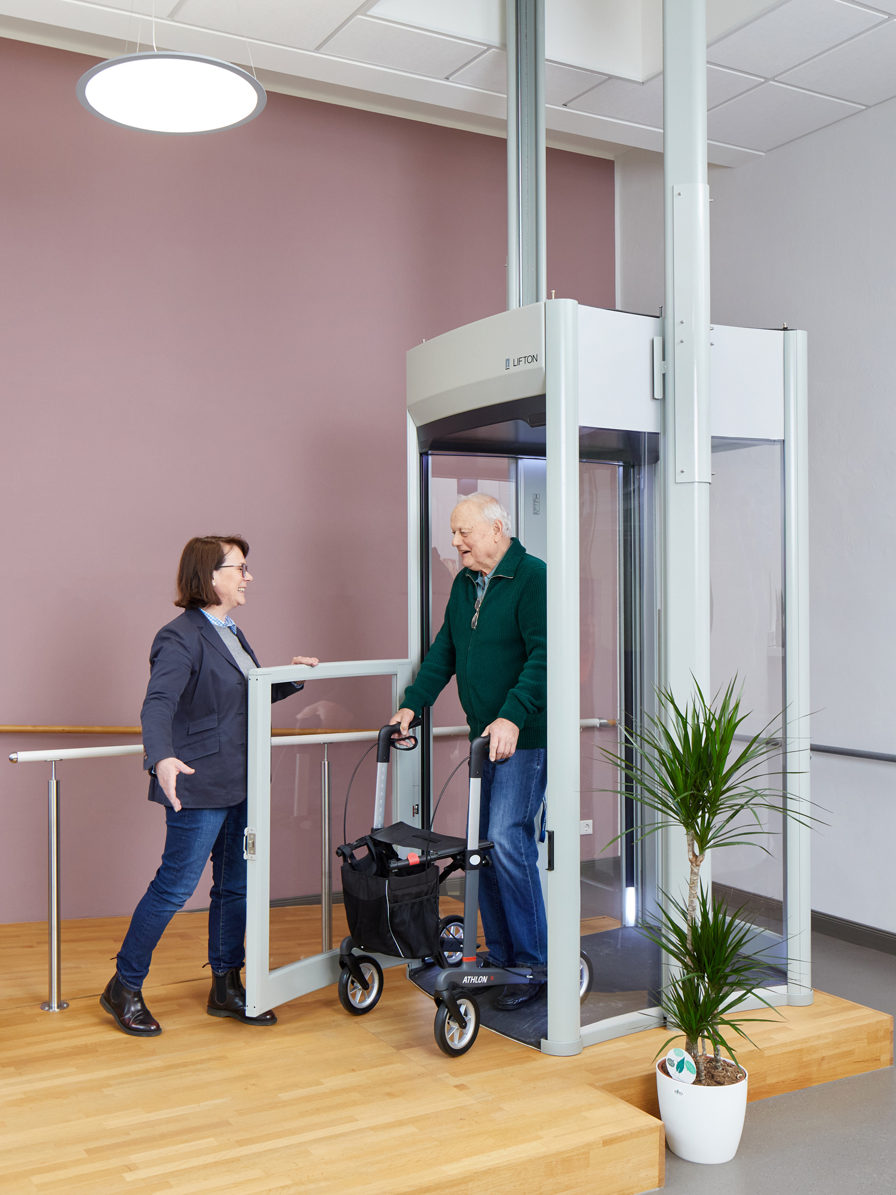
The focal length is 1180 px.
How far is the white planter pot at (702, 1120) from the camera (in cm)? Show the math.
Edges: (657, 1066), (730, 1159)
Actual size ≈ 28.7 cm
Size in pixels = √((730 − 657)² + (1159 − 1066)²) = 118 px
Distance from the camera = focal length × actual size ÷ size in pixels = 1180 × 28.7 ÷ 118 = 287.0 cm
